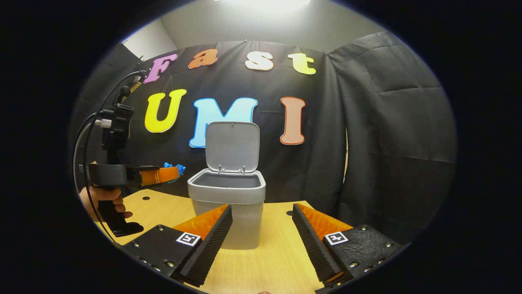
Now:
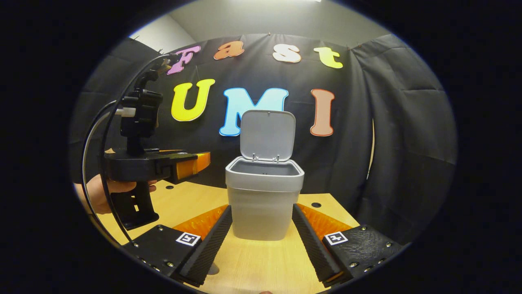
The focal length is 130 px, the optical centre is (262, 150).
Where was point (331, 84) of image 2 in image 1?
[303, 91]
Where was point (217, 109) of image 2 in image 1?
[188, 120]
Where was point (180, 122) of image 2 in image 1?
[152, 133]
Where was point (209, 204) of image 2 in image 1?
[185, 214]
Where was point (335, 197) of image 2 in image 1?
[311, 203]
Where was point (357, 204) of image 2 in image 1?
[335, 209]
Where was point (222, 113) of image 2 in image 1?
[191, 124]
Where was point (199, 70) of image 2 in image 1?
[173, 79]
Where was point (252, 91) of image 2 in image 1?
[222, 101]
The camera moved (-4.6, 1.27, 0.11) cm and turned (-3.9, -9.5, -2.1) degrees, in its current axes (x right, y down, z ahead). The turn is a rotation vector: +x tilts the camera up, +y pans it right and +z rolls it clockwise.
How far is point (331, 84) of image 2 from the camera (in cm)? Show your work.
Match in image 1: (303, 91)
Lens distortion: too large to triangulate
Estimated depth ≈ 59.8 cm
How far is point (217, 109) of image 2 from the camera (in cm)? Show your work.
Match in image 1: (188, 120)
Lens distortion: too large to triangulate
Estimated depth ≈ 64.0 cm
